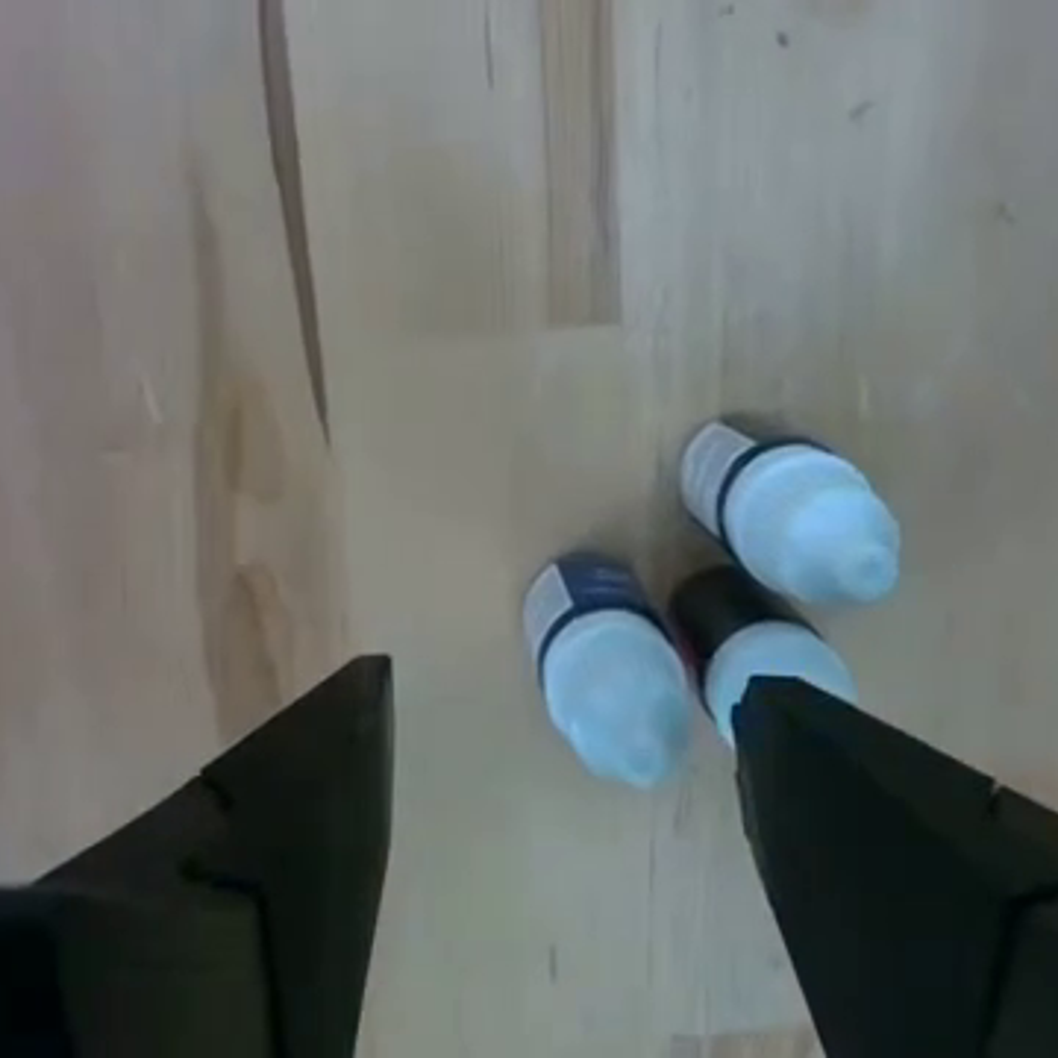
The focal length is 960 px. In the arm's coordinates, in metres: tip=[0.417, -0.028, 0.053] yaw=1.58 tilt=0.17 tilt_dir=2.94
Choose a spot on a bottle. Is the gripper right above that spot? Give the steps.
Bottle: pixel (780, 498)
Spot straight below the gripper: (576, 699)
Offset right in the image: about 0.023 m
Offset up in the image: about 0.023 m
Image right, in the arm's axes = (cos(yaw), sin(yaw)) = (cos(1.58), sin(1.58)) = (-0.009, 1.000)
Image up, in the arm's axes = (-sin(yaw), cos(yaw)) = (-1.000, -0.009)
Move = offset right * image right + offset up * image up = 0.023 * (-0.009, 1.000) + 0.023 * (-1.000, -0.009) = (-0.023, 0.023) m
New position = tip + move = (0.417, -0.028) + (-0.023, 0.023) = (0.394, -0.005) m
Length of the move = sqrt((-0.023)^2 + 0.023^2) = 0.033 m
Lined up (within 0.02 m)? 0.033 >= 0.02, so no
